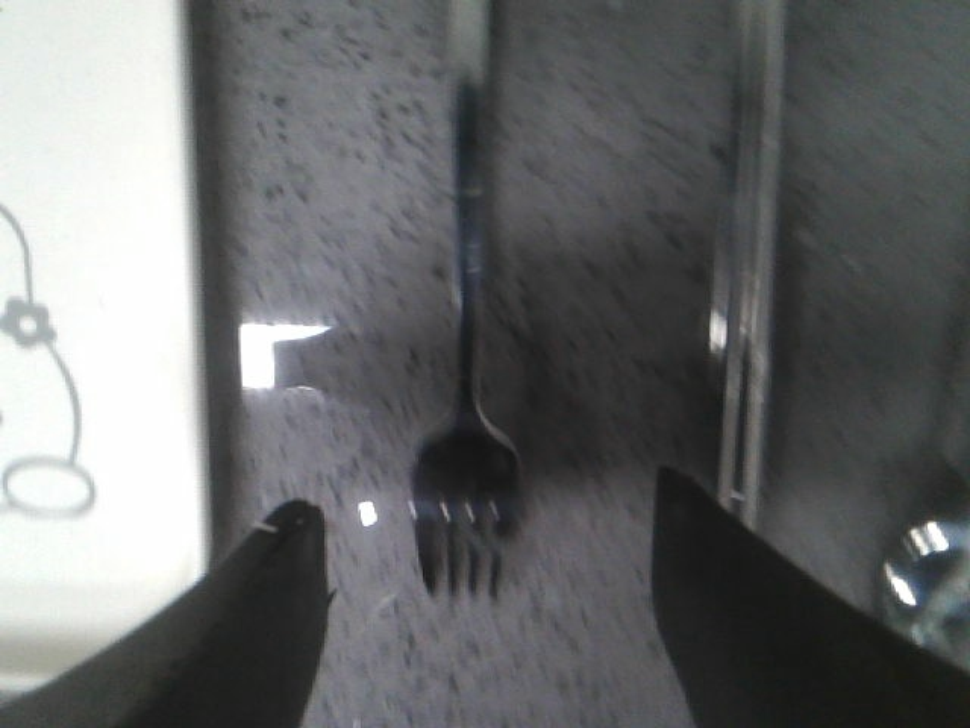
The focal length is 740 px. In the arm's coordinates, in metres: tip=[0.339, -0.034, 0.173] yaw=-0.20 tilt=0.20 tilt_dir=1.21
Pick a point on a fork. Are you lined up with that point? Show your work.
Fork: pixel (466, 469)
Where the gripper would land: (487, 444)
Gap right in the image ≈ -0.005 m
Gap up in the image ≈ -0.005 m
Image right, in the arm's axes = (cos(yaw), sin(yaw)) = (cos(-0.20), sin(-0.20)) = (0.980, -0.199)
Image up, in the arm's axes = (-sin(yaw), cos(yaw)) = (0.199, 0.980)
Move = gap right * image right + gap up * image up = -0.005 * (0.980, -0.199) + (-0.005) * (0.199, 0.980) = (-0.006, -0.004) m
Target = tip + move = (0.339, -0.034) + (-0.006, -0.004) = (0.333, -0.038) m
Length of the move = sqrt((-0.006)^2 + (-0.004)^2) = 0.007 m
Lined up (within 0.02 m)? 0.007 < 0.02, so yes
